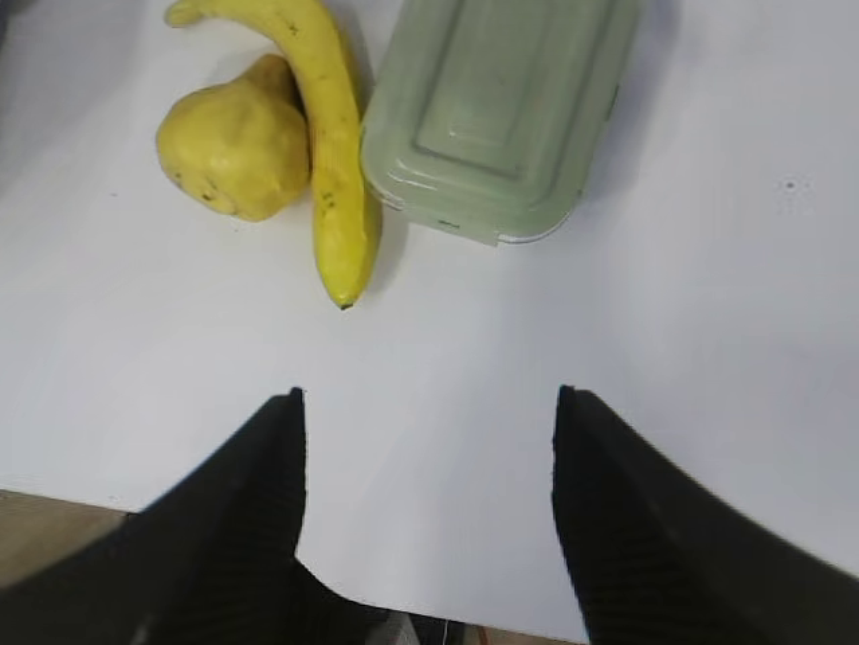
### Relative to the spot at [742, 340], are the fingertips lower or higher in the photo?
lower

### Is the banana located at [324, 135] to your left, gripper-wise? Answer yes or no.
yes

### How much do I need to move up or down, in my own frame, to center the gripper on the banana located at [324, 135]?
up by 1.3 cm

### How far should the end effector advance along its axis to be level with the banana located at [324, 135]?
22.7 cm

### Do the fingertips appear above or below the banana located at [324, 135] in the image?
below

